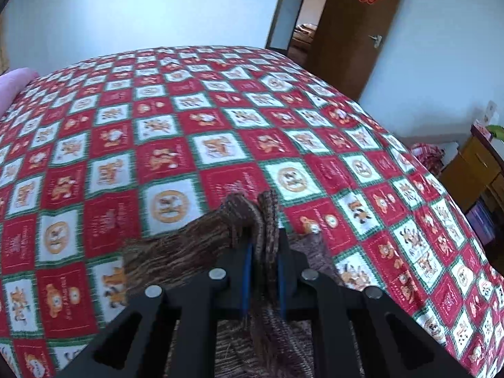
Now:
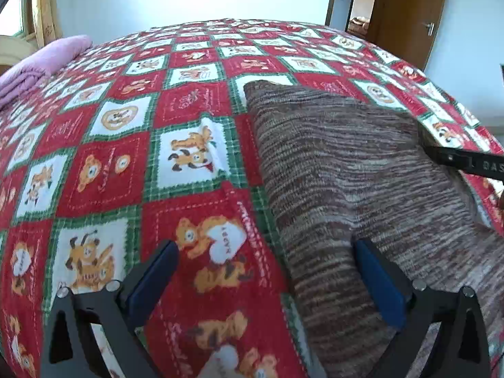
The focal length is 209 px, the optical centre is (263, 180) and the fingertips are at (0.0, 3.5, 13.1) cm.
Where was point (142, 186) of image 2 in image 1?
[95, 319]
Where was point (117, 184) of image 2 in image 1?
[78, 315]
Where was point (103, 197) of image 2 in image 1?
[73, 325]
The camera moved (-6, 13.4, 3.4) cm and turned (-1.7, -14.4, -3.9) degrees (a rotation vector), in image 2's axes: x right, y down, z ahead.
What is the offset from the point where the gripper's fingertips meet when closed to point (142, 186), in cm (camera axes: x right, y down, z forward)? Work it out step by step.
Same point in image 1: (95, 319)
Lens distortion: too large to triangulate
Estimated depth ≈ 14.9 cm
Right of the camera ≈ -9.8 cm
Down from the camera ≈ 0.4 cm
Offset = (right, down, depth) − fingertips = (-9.8, 0.4, 14.9) − (0.0, 3.5, 13.1) = (-9.8, -3.1, 1.8) cm
Between the fingers? no
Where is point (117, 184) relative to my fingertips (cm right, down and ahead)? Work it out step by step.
Same point in image 1: (78, 315)
Lens distortion: too large to triangulate
Estimated depth ≈ 14.7 cm
Right of the camera ≈ -12.5 cm
Down from the camera ≈ 0.3 cm
Offset = (right, down, depth) − fingertips = (-12.5, 0.3, 14.7) − (0.0, 3.5, 13.1) = (-12.5, -3.2, 1.6) cm
Between the fingers? no
